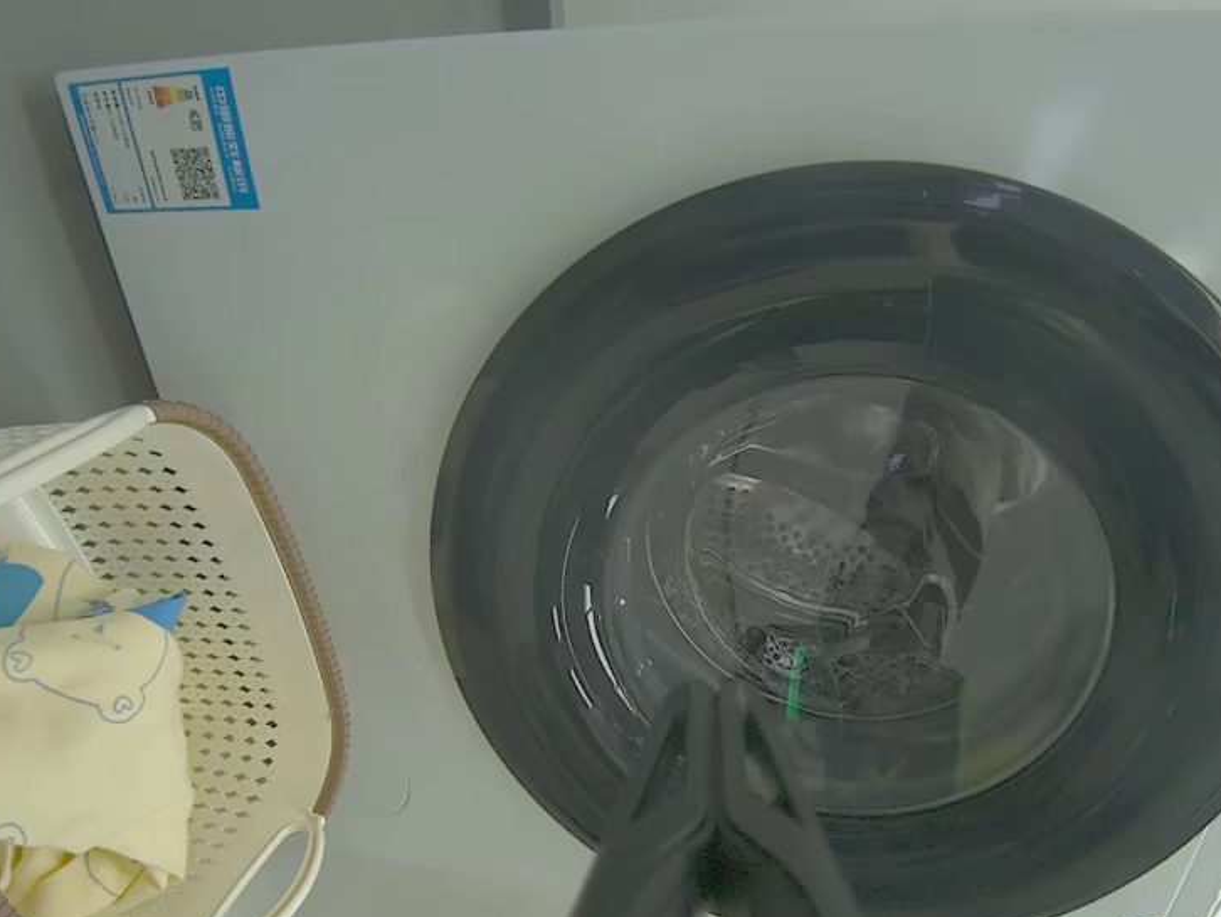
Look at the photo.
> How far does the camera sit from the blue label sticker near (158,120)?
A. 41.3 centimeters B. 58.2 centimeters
A. 41.3 centimeters
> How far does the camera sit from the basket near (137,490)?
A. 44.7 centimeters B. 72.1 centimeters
A. 44.7 centimeters
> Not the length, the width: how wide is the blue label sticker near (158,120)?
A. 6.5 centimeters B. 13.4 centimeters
A. 6.5 centimeters
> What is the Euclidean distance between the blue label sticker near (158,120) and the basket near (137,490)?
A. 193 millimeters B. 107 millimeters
A. 193 millimeters
